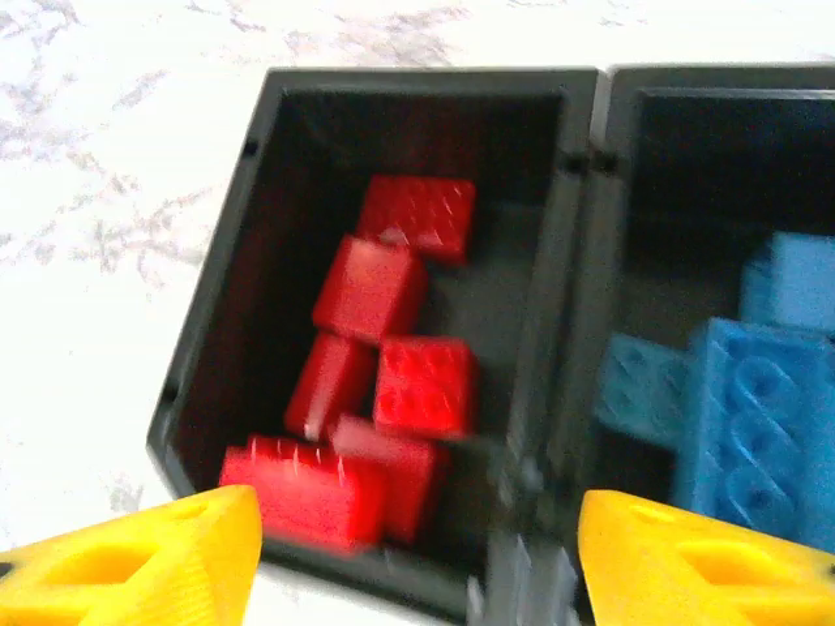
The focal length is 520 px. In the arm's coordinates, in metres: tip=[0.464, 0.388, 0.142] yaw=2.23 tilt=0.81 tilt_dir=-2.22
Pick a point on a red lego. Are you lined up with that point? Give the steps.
Red lego: at (372, 296)
Going straight down, the gripper lands at: (500, 508)
Offset right in the image ≈ -0.042 m
Offset up in the image ≈ 0.078 m
Image right, in the arm's axes = (cos(yaw), sin(yaw)) = (cos(2.23), sin(2.23)) = (-0.612, 0.790)
Image up, in the arm's axes = (-sin(yaw), cos(yaw)) = (-0.790, -0.612)
Move = offset right × image right + offset up × image up = -0.042 × (-0.612, 0.790) + 0.078 × (-0.790, -0.612) = (-0.036, -0.081) m
Goal = tip + move = (0.464, 0.388) + (-0.036, -0.081) = (0.428, 0.307) m
Length of the move = √((-0.036)² + (-0.081)²) = 0.089 m
Lined up (within 0.02 m)? 0.089 ≥ 0.02, so no
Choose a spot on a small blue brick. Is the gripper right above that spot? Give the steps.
Small blue brick: at (642, 374)
Going straight down, the gripper lands at: (500, 508)
Offset right in the image ≈ 0.054 m
Offset up in the image ≈ 0.044 m
Image right, in the arm's axes = (cos(yaw), sin(yaw)) = (cos(2.23), sin(2.23)) = (-0.612, 0.790)
Image up, in the arm's axes = (-sin(yaw), cos(yaw)) = (-0.790, -0.612)
Move = offset right × image right + offset up × image up = 0.054 × (-0.612, 0.790) + 0.044 × (-0.790, -0.612) = (-0.068, 0.016) m
Goal = tip + move = (0.464, 0.388) + (-0.068, 0.016) = (0.396, 0.404) m
Length of the move = √((-0.068)² + 0.016²) = 0.070 m
Lined up (within 0.02 m)? 0.070 ≥ 0.02, so no
